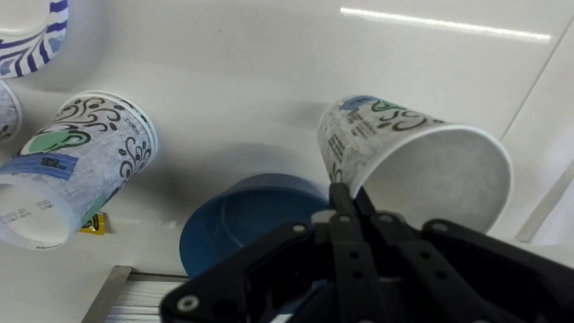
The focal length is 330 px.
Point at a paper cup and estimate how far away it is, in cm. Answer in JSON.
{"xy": [92, 148], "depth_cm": 25.2}
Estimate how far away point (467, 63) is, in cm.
28.0
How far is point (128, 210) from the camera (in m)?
0.387
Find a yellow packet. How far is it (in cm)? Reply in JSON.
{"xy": [94, 230], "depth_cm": 39.6}
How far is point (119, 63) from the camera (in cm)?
28.8
